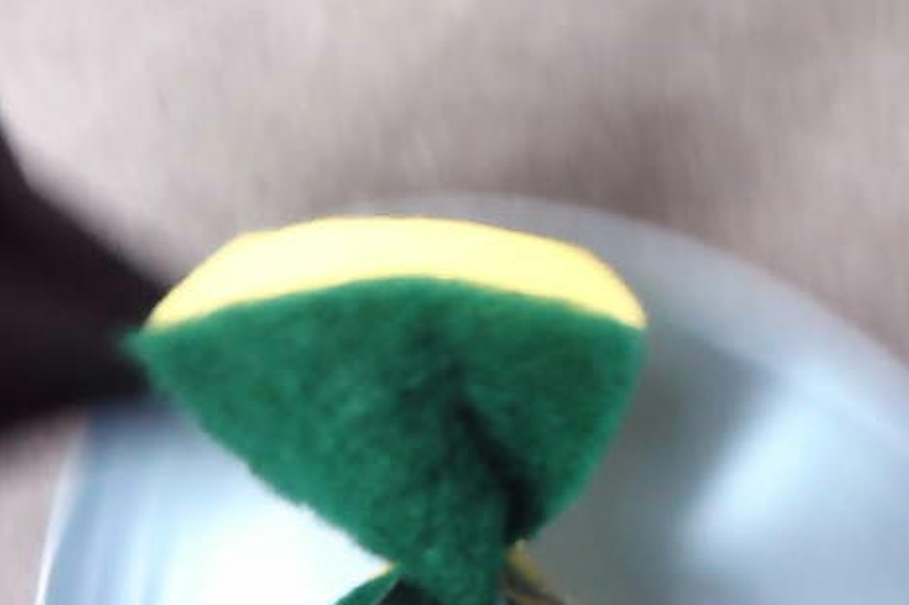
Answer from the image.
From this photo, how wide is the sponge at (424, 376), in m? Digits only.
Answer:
0.062
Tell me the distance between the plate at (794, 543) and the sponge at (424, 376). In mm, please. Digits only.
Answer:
166
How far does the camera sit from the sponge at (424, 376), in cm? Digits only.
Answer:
10.9
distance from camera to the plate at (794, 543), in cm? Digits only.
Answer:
23.9
